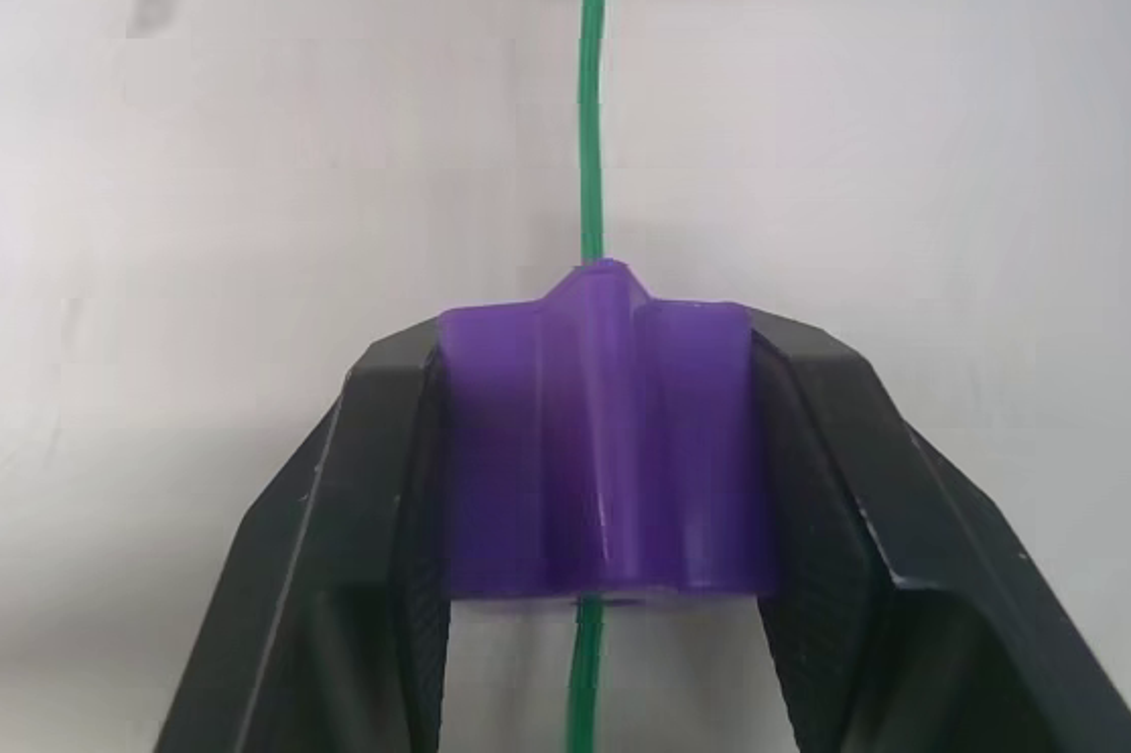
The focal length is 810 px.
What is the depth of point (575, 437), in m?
0.075
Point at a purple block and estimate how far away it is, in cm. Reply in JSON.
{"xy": [608, 453], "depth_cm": 7.1}
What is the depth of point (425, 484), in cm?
6.8
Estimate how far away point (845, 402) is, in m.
0.071
